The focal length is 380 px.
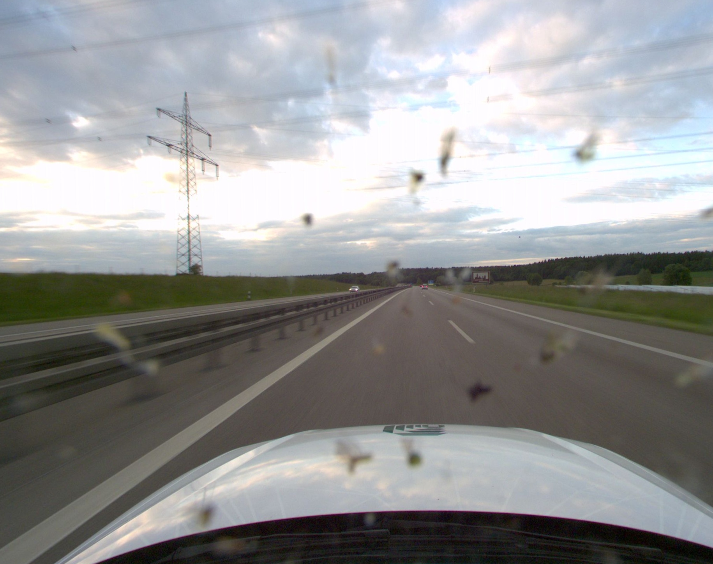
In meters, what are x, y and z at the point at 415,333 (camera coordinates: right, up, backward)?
(1.87, -1.57, -11.53)

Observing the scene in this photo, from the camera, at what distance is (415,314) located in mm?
18629

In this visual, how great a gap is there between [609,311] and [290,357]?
15964mm

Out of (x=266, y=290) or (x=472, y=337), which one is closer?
(x=472, y=337)

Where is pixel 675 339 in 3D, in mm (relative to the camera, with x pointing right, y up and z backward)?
(8350, -1497, -8825)

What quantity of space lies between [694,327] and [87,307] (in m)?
33.2

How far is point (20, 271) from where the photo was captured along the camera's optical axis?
33.8m

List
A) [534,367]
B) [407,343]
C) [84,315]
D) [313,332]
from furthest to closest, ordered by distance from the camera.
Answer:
[84,315] → [313,332] → [407,343] → [534,367]

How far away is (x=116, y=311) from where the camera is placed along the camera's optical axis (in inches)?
1136

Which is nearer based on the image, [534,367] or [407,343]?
[534,367]

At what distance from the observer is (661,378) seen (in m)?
5.25

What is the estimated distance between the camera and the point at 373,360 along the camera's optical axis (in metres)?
7.52

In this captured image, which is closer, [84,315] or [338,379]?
[338,379]

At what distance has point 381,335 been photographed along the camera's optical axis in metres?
11.1

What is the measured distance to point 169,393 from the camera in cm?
623

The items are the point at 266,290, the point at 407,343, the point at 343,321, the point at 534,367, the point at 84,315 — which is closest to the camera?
the point at 534,367

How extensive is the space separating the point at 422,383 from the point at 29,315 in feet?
83.3

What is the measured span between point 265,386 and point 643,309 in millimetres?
17513

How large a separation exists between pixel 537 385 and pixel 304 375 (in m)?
3.79

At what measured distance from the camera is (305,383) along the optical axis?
5976 mm

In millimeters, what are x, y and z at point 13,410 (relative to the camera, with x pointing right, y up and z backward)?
(-3081, -1160, -3935)

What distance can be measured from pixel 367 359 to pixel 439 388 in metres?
2.47

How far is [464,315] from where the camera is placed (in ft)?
57.1
